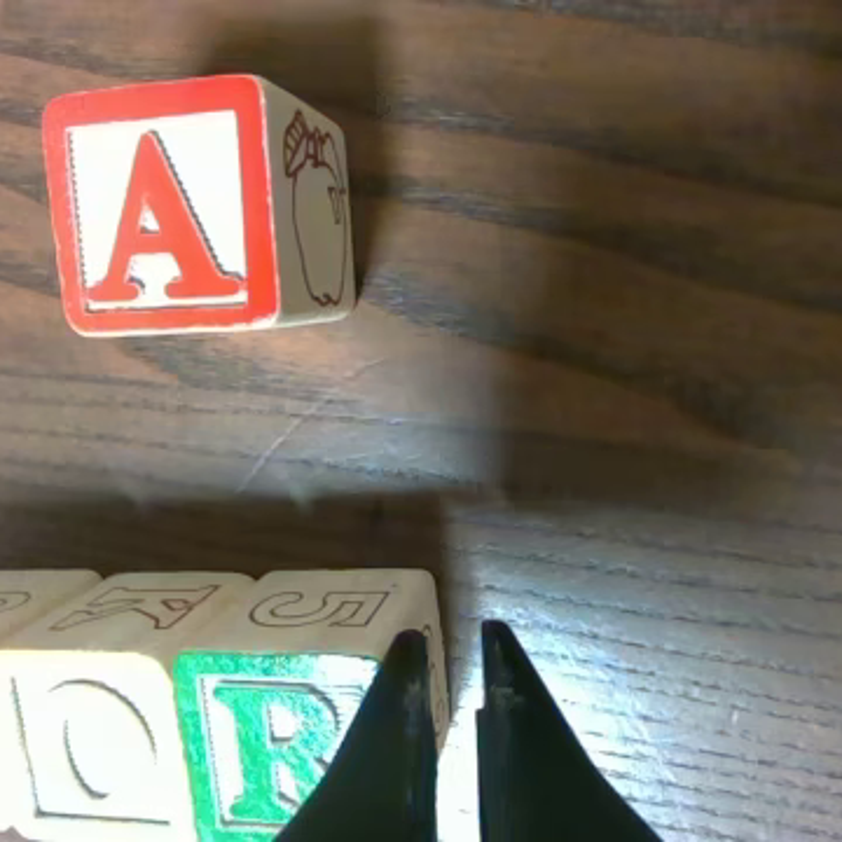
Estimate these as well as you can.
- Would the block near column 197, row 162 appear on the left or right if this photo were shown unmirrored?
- left
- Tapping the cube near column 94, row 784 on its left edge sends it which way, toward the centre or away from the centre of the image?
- toward the centre
